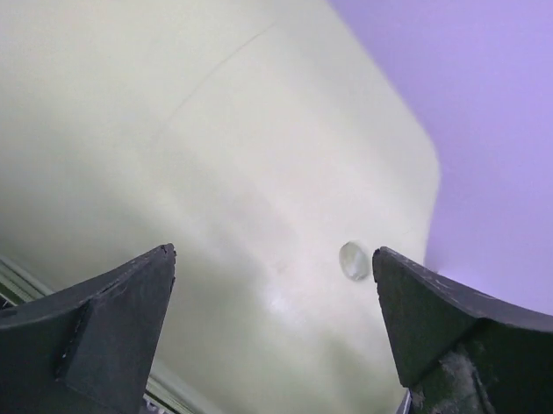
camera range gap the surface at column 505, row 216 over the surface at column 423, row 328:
53.5 centimeters
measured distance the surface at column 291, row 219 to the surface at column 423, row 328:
12.8 centimeters
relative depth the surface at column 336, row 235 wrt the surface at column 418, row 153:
-12.7 centimeters
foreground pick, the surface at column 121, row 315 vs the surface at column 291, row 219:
The surface at column 121, row 315
